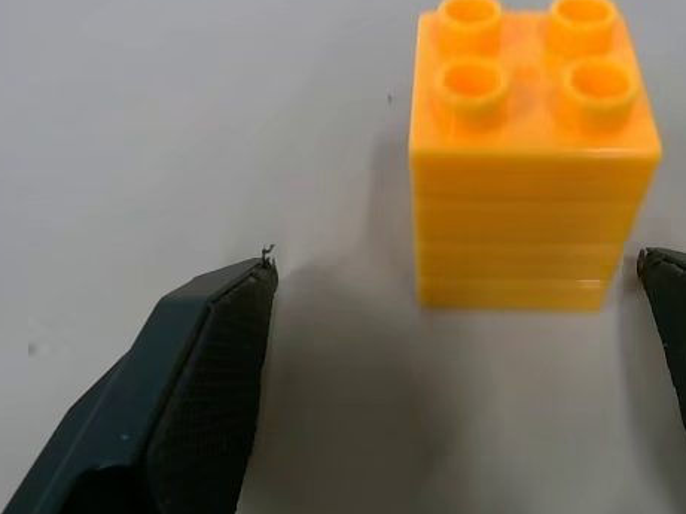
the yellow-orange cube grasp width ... 0.03 m
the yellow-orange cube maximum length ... 0.05 m
